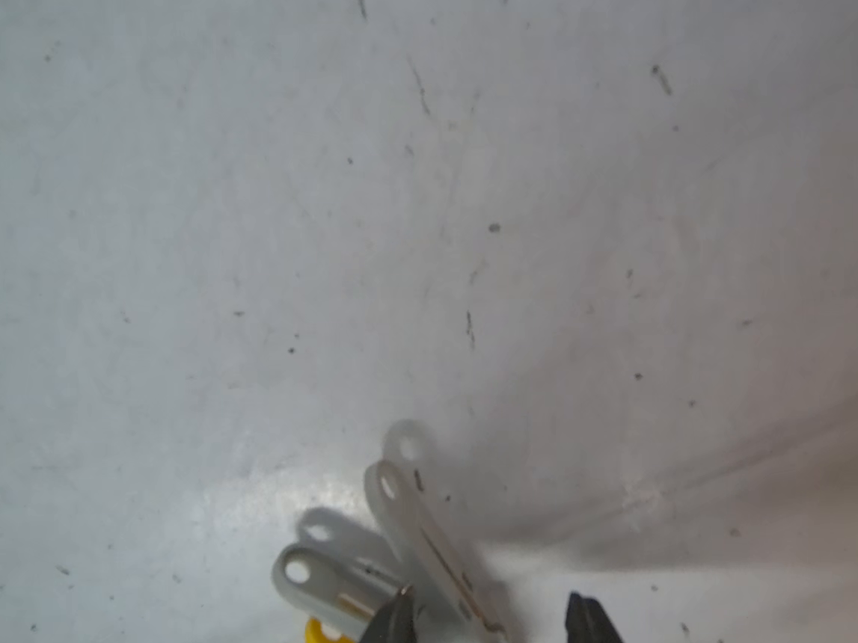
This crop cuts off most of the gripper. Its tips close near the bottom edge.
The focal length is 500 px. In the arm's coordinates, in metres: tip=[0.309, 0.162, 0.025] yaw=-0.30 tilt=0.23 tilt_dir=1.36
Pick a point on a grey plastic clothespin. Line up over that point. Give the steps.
Grey plastic clothespin: pixel (439, 552)
Where the gripper would land: (498, 581)
Gap right in the picture ≈ -0.012 m
Gap up in the picture ≈ 0.009 m
Picture right, in the arm's axes = (cos(yaw), sin(yaw)) = (cos(-0.30), sin(-0.30)) = (0.955, -0.296)
Picture up, in the arm's axes = (-sin(yaw), cos(yaw)) = (0.296, 0.955)
Move = gap right × picture right + gap up × picture up = -0.012 × (0.955, -0.296) + 0.009 × (0.296, 0.955) = (-0.009, 0.012) m
Target = tip + move = (0.309, 0.162) + (-0.009, 0.012) = (0.300, 0.174) m
Length of the move = √((-0.009)² + 0.012²) = 0.015 m
Lined up to begin with (within 0.02 m)? 0.015 < 0.02, so yes
